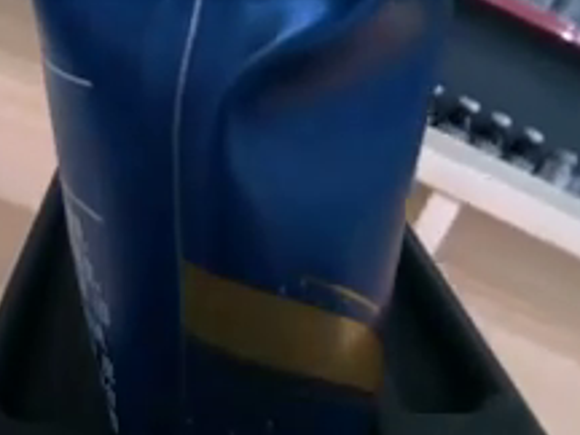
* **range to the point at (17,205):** 24.2 inches.
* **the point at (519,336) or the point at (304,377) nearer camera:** The point at (304,377).
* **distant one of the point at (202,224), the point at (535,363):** The point at (535,363).
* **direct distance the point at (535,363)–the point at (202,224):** 24.3 inches.
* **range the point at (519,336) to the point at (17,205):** 14.2 inches.
